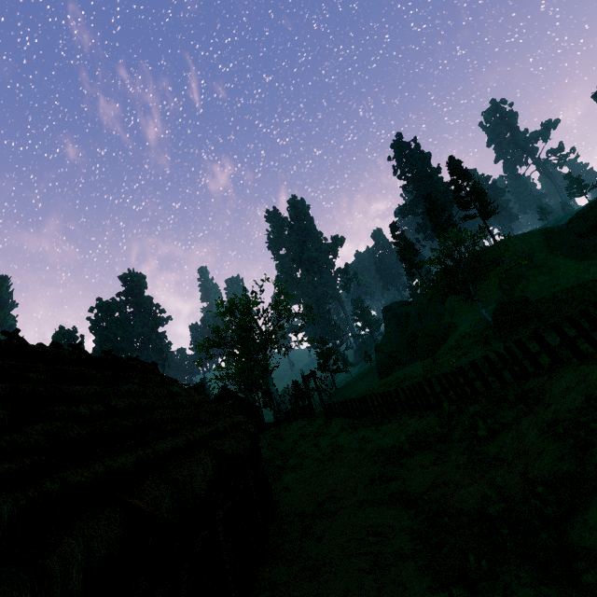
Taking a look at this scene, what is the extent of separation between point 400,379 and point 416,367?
6.97 meters

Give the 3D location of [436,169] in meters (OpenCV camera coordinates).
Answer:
(33.10, -31.08, 71.81)

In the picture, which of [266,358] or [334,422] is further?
[266,358]

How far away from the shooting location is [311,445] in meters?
19.3

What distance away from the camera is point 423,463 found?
1068 centimetres

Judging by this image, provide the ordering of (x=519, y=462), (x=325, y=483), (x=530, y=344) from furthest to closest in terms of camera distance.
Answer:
(x=530, y=344) → (x=325, y=483) → (x=519, y=462)

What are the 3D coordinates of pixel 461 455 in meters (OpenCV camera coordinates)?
(5.21, 5.04, 9.56)

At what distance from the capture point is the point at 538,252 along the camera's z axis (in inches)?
1451

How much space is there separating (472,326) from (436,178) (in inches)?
2075

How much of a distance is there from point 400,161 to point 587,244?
5348 centimetres

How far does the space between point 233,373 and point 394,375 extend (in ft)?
92.5

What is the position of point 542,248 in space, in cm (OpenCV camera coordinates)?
(3011, -616, 3684)

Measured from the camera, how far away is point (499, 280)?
128 ft

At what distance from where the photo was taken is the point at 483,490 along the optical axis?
7961mm

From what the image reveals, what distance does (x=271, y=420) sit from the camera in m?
76.8

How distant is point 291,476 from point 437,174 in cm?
7574

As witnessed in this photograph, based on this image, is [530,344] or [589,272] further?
[589,272]

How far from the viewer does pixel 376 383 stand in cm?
4131

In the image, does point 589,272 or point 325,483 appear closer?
point 325,483

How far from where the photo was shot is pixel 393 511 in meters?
9.27

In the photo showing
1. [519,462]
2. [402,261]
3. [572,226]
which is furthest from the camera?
[402,261]

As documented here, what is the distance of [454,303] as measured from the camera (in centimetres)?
4584

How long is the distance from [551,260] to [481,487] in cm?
3775
